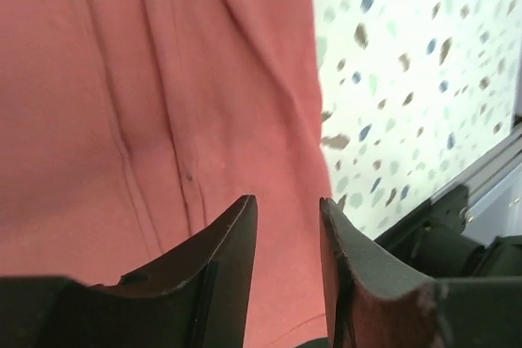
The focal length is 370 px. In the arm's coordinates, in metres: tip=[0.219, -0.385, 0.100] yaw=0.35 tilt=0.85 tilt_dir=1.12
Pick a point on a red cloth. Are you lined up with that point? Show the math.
Red cloth: at (160, 88)
Spot straight below the gripper: (196, 151)
Gap right in the picture ≈ -0.018 m
Gap up in the picture ≈ 0.038 m
Picture right, in the arm's axes = (cos(yaw), sin(yaw)) = (cos(0.35), sin(0.35)) = (0.939, 0.343)
Picture up, in the arm's axes = (-sin(yaw), cos(yaw)) = (-0.343, 0.939)
Move = gap right × picture right + gap up × picture up = -0.018 × (0.939, 0.343) + 0.038 × (-0.343, 0.939) = (-0.030, 0.030) m
New position = tip + move = (0.219, -0.385) + (-0.030, 0.030) = (0.189, -0.355) m
Distance to move = √((-0.030)² + 0.030²) = 0.042 m
Lined up (within 0.02 m)? 0.042 ≥ 0.02, so no
